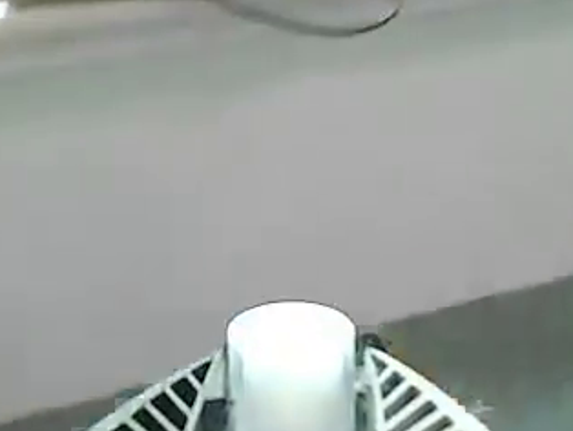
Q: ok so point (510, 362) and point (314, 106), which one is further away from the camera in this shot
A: Point (510, 362).
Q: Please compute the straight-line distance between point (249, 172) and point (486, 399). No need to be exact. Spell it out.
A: Twenty-two centimetres.
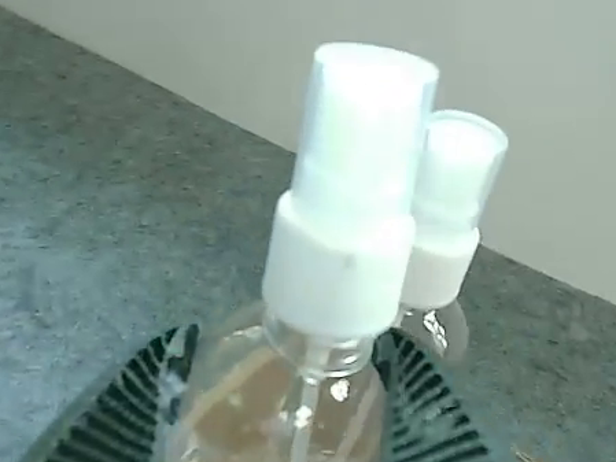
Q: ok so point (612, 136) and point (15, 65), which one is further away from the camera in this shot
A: Point (15, 65).
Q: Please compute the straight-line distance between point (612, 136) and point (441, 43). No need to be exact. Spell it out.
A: Nine centimetres.
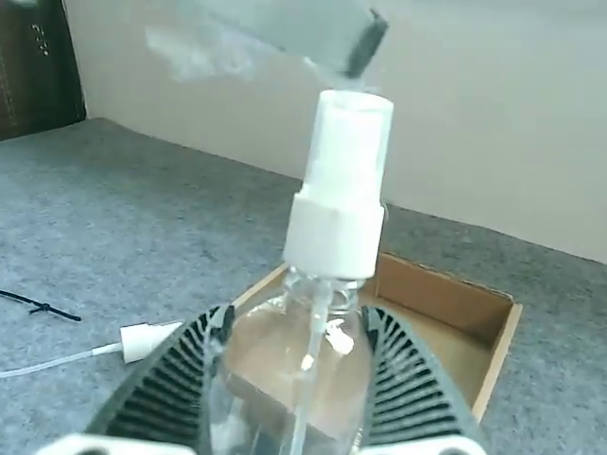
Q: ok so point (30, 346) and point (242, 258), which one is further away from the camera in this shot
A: Point (242, 258).
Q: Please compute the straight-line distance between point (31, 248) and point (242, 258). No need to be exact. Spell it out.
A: Nineteen centimetres.
